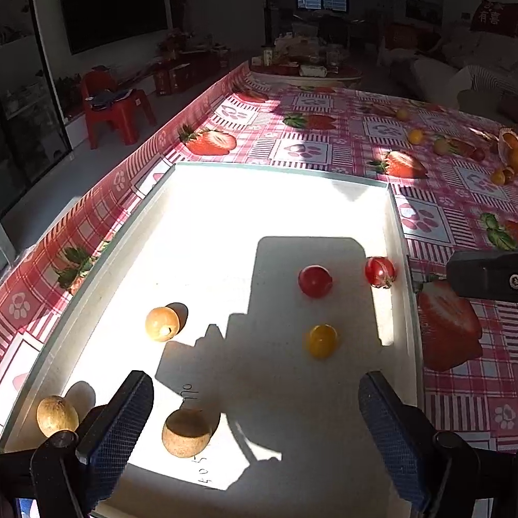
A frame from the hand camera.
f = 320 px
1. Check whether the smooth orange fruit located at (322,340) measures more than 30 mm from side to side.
no
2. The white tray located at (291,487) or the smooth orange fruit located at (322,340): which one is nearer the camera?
white tray
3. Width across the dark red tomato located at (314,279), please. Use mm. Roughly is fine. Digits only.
22
